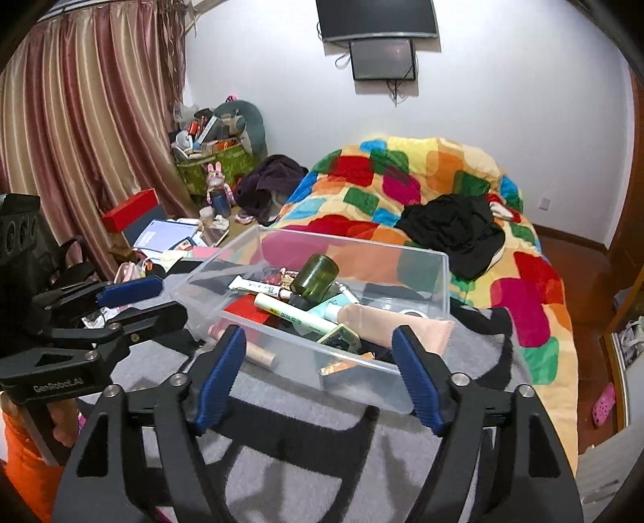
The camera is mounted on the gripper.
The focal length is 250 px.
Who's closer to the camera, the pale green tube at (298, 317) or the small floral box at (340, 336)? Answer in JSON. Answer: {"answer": "small floral box"}
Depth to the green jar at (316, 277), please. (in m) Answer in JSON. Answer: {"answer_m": 0.282}
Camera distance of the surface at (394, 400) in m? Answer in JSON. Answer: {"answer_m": 0.170}
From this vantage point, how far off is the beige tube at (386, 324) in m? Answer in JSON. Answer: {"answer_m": 0.194}
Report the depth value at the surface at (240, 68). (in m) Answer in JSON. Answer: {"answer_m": 1.422}
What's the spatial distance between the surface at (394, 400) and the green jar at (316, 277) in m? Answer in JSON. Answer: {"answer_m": 0.159}
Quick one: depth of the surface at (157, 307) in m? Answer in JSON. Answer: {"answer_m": 0.122}
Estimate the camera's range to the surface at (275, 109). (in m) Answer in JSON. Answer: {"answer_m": 1.588}
